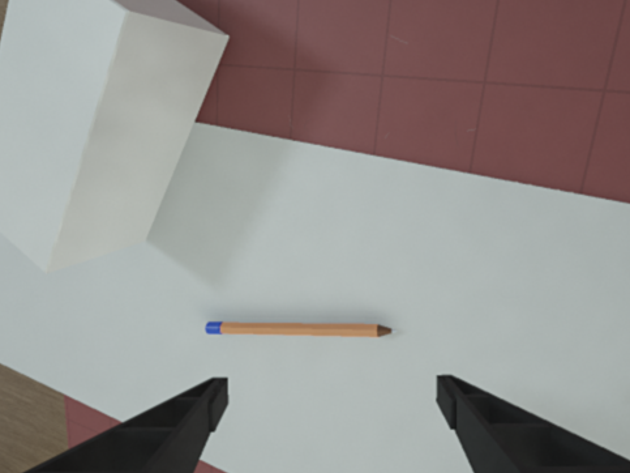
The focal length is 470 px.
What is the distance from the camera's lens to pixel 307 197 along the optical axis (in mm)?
234

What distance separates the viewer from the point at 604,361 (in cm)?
19.3

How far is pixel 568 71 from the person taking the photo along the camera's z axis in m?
0.17

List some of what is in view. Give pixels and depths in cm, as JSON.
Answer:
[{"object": "pencil", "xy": [299, 329], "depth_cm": 24.7}, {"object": "block", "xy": [86, 106], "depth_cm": 19.3}]

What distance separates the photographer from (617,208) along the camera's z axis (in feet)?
0.58

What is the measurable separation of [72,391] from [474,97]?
1.115ft

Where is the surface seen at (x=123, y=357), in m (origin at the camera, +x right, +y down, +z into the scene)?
(-0.128, 0.081, 0.321)

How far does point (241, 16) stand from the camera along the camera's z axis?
0.23m

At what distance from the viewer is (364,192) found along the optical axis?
0.723ft

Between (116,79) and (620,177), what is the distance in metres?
0.20

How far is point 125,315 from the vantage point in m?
0.31

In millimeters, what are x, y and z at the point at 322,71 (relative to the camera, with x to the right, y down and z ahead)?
(4, -77, 216)

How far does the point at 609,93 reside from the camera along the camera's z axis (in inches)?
6.74
